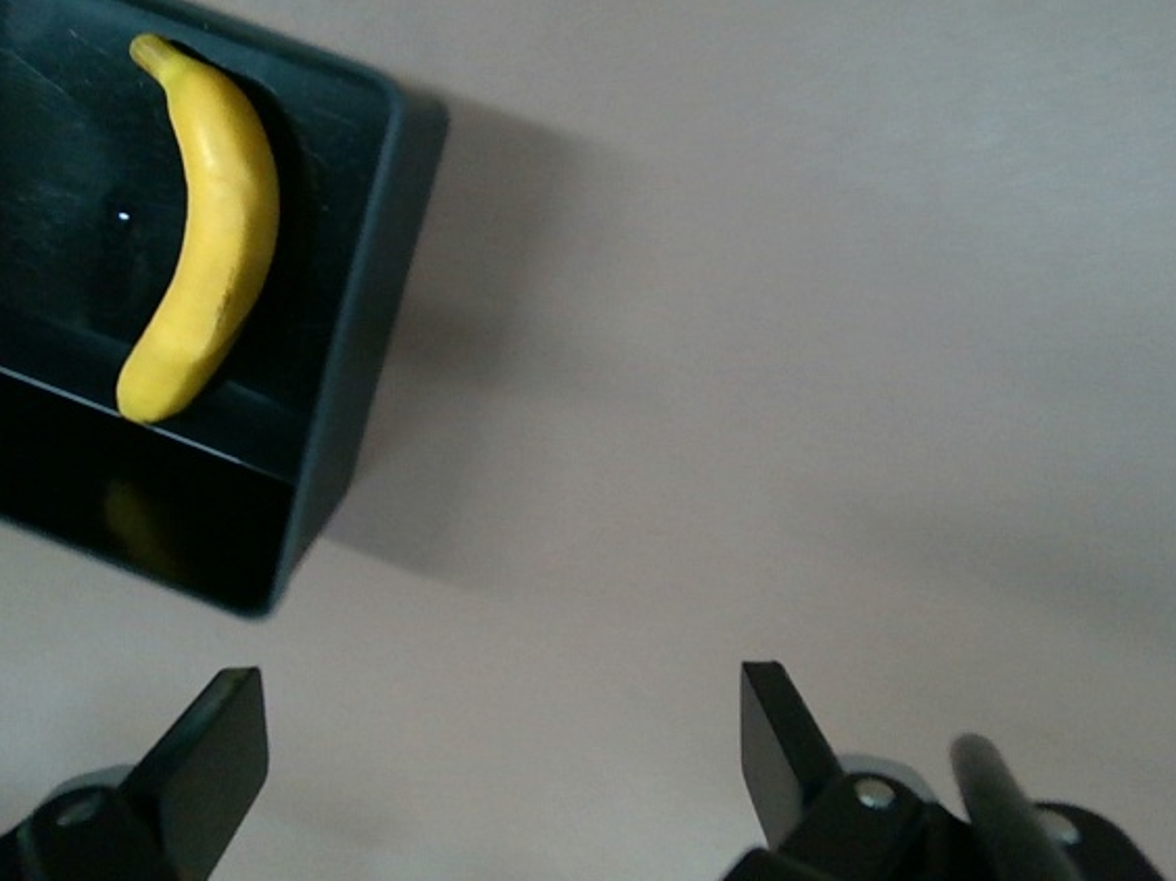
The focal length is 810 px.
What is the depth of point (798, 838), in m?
0.10
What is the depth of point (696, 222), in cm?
37.5
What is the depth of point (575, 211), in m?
0.38
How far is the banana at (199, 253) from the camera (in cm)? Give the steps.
Actual size ≈ 15.8 cm
Endpoints: (194, 395), (207, 65)
Size in the image = √((207 − 194)² + (395 − 65)²) = 330 px
Depth = focal length × actual size ÷ size in the image = 810 × 15.8 ÷ 330 = 38.8 cm
